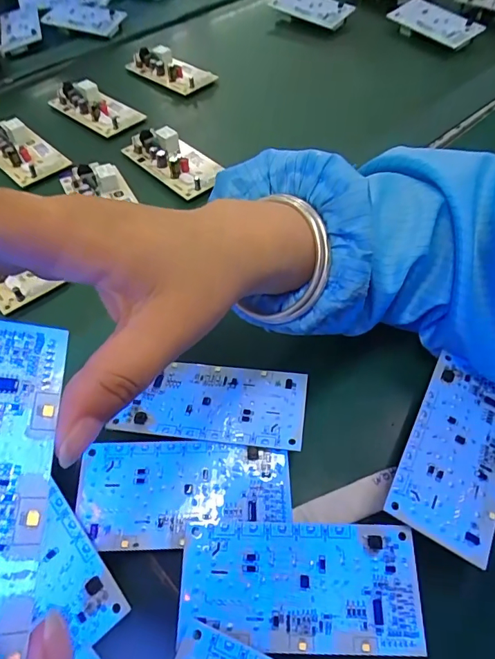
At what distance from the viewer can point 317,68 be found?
0.721m

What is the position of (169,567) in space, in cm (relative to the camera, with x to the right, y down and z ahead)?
(-4.0, 12.0, 22.6)

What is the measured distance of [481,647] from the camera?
0.240 metres

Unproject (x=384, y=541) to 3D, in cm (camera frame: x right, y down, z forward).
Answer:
(6.9, 10.8, 22.8)

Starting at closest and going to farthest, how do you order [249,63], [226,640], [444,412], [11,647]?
[11,647]
[226,640]
[444,412]
[249,63]

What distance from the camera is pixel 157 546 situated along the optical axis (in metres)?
0.230

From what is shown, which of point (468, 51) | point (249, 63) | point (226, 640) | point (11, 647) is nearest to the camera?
point (11, 647)

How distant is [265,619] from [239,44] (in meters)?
0.810

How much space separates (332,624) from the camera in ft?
0.692

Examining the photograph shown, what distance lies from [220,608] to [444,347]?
0.655 ft

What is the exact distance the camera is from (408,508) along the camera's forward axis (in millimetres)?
233

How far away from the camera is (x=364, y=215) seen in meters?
0.203

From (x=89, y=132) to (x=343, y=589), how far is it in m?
0.478

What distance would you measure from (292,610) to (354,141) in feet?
3.053

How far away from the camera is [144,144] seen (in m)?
0.444

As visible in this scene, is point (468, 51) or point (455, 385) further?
point (468, 51)

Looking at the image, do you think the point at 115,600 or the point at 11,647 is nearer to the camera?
the point at 11,647

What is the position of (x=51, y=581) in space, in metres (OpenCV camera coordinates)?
(-0.097, 0.125, 0.222)

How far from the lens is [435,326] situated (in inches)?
11.37

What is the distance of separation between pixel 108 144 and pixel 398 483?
1.387 ft

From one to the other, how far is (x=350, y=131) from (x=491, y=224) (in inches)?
29.09

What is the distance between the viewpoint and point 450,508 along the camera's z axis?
0.236 m

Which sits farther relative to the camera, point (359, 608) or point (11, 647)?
point (359, 608)
